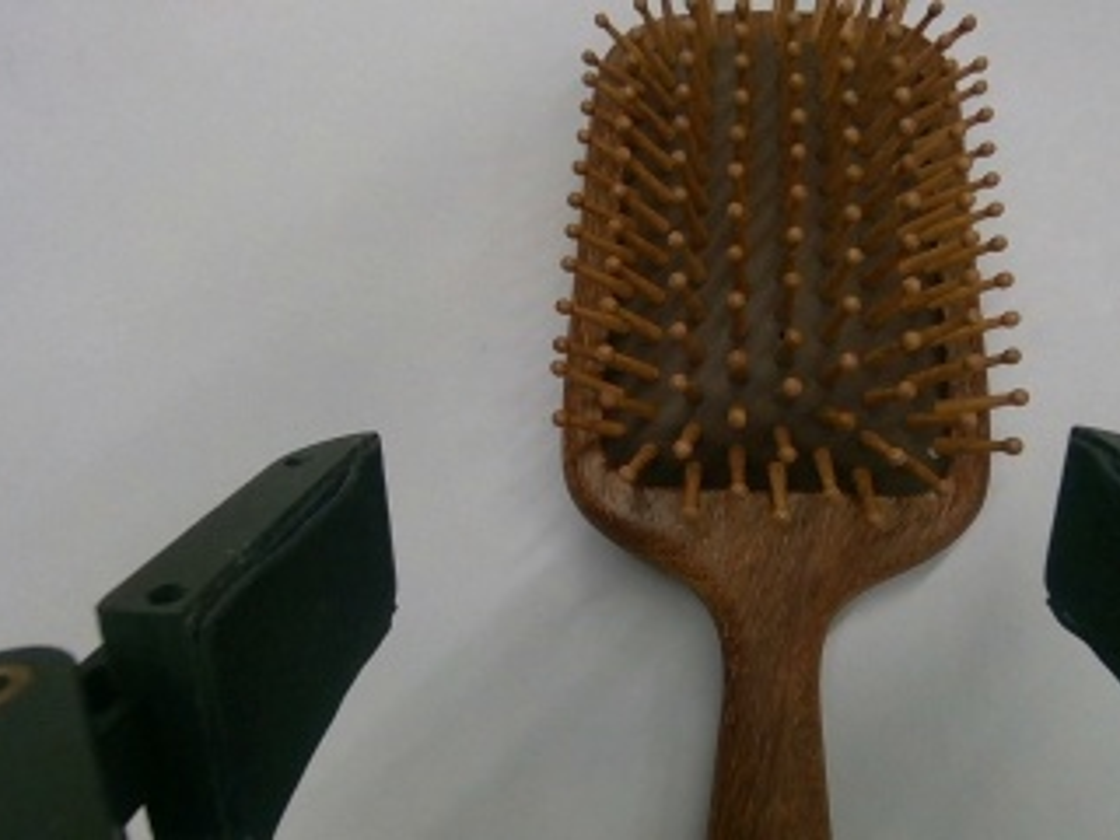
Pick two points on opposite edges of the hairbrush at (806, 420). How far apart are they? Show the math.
True size ≈ 8.0 cm
Endpoints: (554, 420), (988, 420)
Size in the image = 988 − 554 = 434 px
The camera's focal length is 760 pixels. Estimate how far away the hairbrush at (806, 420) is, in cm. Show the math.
Distance from the camera = focal length × true size / size in the image = 760 × 8.0 / 434 = 14.0 cm
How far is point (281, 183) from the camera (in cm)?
18.9
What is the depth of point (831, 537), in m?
0.137
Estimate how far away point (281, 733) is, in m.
0.070
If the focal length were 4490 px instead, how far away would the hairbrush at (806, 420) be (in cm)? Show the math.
Distance from the camera = focal length × true size / size in the image = 4490 × 8.0 / 434 = 82.8 cm
